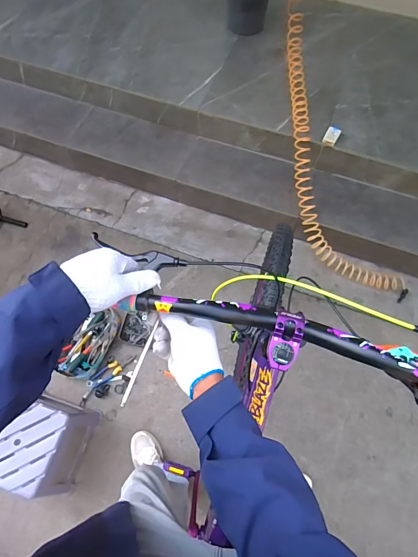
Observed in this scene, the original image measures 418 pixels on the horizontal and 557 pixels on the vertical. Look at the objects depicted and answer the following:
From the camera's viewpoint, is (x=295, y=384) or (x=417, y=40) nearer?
(x=295, y=384)

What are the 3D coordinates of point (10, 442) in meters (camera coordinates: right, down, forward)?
(-0.608, 0.501, 1.054)

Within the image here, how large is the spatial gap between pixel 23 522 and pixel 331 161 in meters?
1.81

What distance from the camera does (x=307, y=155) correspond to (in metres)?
1.54

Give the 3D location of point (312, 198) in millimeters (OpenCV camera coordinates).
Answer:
(439, -340, 1458)

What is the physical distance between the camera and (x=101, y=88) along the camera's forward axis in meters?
1.64

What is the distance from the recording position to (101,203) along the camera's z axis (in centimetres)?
168.1

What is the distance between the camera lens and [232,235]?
160.3 centimetres

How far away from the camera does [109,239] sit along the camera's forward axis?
1616 millimetres

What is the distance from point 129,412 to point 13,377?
1.12 meters

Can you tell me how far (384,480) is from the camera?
4.017 ft

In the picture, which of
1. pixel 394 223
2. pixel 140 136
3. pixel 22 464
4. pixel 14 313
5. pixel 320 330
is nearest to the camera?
pixel 14 313

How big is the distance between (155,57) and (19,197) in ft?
3.13

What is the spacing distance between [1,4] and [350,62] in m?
1.75

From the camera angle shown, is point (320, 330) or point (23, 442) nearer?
point (320, 330)

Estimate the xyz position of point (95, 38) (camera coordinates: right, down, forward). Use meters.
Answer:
(-0.559, -1.180, 1.693)

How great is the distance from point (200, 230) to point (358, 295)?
768 millimetres

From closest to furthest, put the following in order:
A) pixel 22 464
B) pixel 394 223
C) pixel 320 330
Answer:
pixel 320 330 < pixel 22 464 < pixel 394 223

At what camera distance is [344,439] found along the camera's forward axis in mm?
1249

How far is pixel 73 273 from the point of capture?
0.41 m

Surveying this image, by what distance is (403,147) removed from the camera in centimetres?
147.8

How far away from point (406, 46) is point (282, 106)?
0.70m

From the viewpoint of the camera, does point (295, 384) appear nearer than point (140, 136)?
Yes
